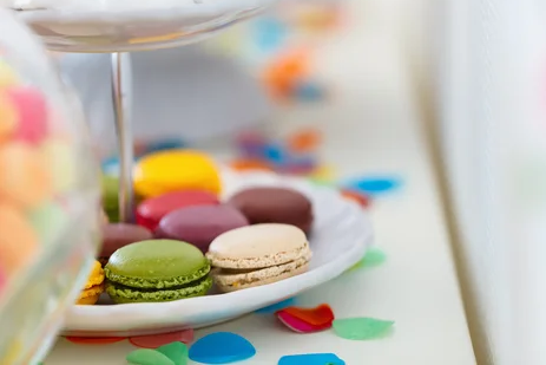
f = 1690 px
From end to end, how long is the green macaron at (157, 272)? About 4.6 centimeters.
Check the length of the beige macaron at (257, 255). Around 4.5 centimeters long.
depth of the upper tier plate at (145, 25) Roughly 72.4 centimeters from the viewpoint.
